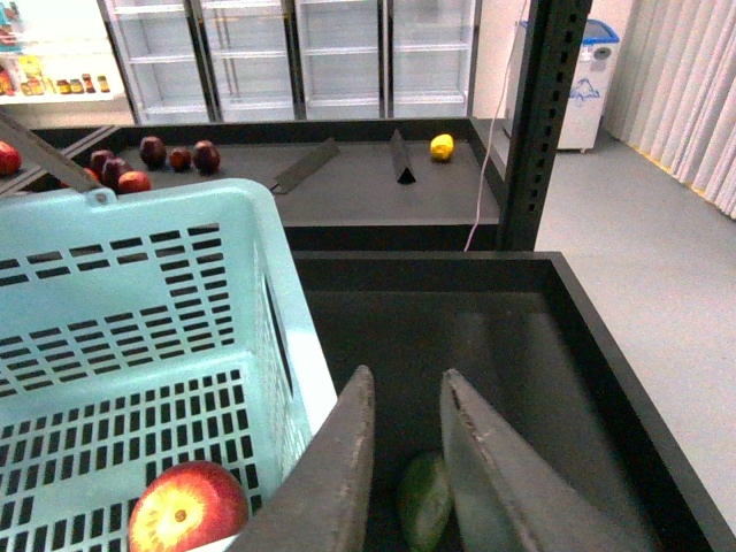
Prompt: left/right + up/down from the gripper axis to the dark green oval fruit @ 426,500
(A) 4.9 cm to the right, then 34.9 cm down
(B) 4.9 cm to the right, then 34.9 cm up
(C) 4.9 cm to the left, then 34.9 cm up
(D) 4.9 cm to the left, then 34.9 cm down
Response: (A) 4.9 cm to the right, then 34.9 cm down

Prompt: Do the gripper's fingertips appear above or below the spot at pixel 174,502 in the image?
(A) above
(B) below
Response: (A) above

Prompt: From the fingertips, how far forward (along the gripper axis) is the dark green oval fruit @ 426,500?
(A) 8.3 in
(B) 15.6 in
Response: (A) 8.3 in

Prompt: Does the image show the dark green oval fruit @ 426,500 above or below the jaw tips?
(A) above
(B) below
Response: (B) below

